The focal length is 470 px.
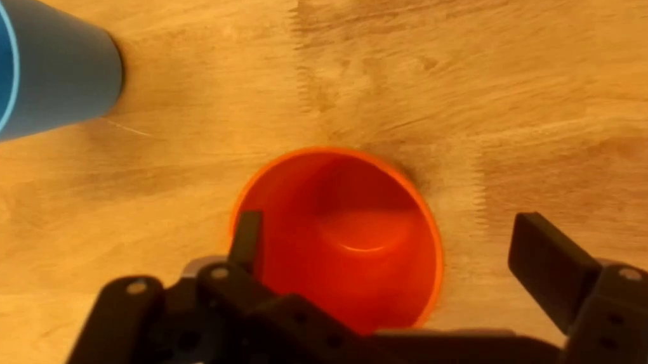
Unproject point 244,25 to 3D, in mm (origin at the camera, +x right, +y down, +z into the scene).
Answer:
(-42, -83, 242)

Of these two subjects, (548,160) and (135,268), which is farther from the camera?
(135,268)

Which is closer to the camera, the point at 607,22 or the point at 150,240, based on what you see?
the point at 607,22

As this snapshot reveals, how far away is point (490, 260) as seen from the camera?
23.5 cm

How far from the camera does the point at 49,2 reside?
0.871 ft

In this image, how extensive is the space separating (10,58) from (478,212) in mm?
265

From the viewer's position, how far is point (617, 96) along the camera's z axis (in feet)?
0.691

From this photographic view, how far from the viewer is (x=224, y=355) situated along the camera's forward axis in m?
0.116

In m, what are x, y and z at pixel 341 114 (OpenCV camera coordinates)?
(0.009, -0.035, 0.239)

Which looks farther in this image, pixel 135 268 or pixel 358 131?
pixel 135 268

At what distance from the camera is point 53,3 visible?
10.43 inches

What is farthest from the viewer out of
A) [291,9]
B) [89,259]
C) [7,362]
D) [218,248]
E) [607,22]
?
[7,362]

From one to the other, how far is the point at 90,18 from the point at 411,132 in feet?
0.637

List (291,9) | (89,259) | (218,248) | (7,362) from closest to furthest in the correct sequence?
(291,9) → (218,248) → (89,259) → (7,362)

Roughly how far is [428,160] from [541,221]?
3.39 inches

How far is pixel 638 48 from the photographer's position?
0.206 m

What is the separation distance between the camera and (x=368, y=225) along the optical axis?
242 mm

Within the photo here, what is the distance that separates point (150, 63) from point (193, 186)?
0.243 ft

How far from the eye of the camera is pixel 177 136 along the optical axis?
26.2cm

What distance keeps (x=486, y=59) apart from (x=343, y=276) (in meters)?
0.122

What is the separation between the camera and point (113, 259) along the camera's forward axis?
0.286 meters

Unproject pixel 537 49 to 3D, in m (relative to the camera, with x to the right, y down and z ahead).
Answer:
(0.096, -0.060, 0.214)

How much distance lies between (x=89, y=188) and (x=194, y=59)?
4.23 inches
